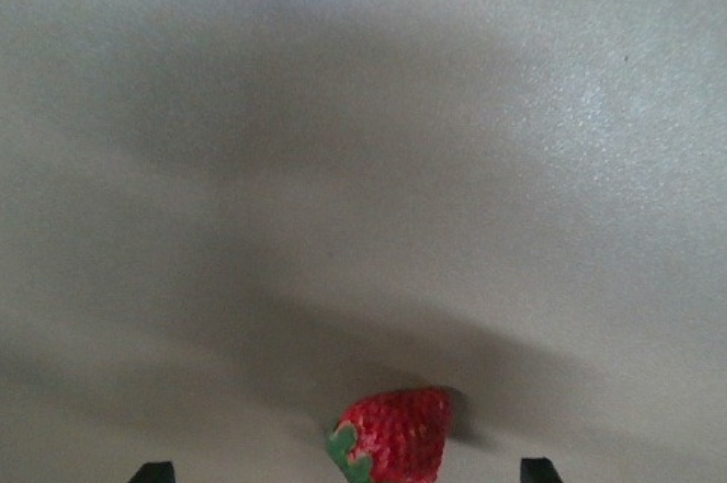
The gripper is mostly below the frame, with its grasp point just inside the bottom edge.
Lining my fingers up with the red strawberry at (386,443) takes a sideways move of 0.01 m right.
